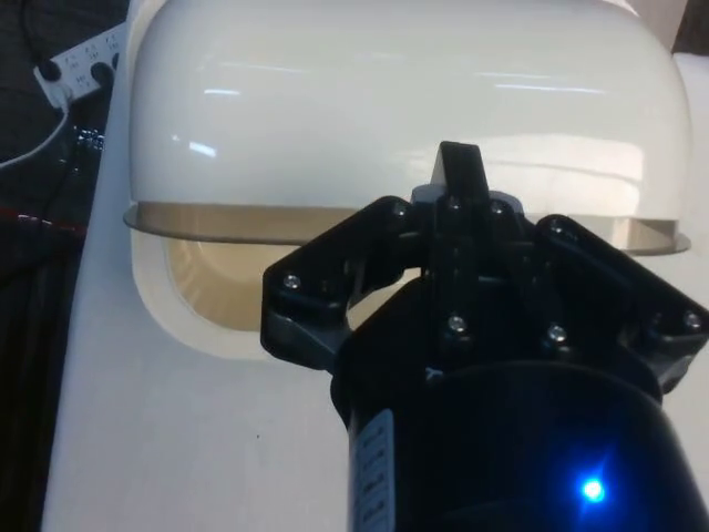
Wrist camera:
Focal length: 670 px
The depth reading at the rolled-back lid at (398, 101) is 12.6 inches.
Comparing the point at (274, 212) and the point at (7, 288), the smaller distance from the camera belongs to the point at (274, 212).
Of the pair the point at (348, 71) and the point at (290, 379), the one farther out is the point at (290, 379).
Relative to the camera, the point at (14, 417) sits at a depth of 52.3 inches.
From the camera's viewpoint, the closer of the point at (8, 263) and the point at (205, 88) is the point at (205, 88).
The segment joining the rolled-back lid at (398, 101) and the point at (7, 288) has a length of 46.2 inches.
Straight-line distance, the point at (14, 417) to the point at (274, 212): 48.2 inches.
